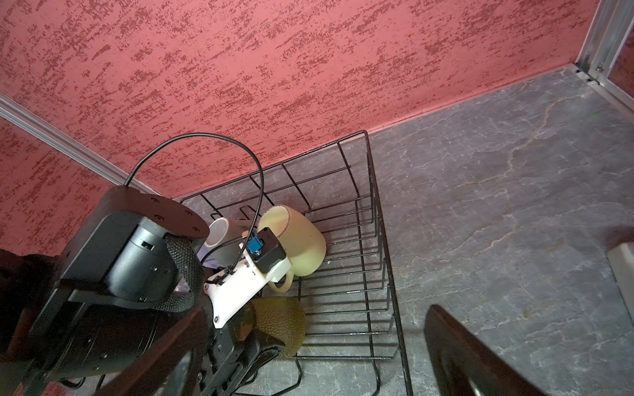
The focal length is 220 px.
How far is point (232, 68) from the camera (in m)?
0.452
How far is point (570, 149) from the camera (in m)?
0.319
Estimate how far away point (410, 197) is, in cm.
39.2
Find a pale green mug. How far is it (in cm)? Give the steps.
Position in the image: (302, 246)
Edge pixels: (285, 205), (299, 276)
Size in pixels = √((299 - 285)² + (276 - 205)²) = 72 px
True size ≈ 11.3 cm
Depth = focal length × true size / size in pixels = 220 × 11.3 / 72 = 34.5 cm
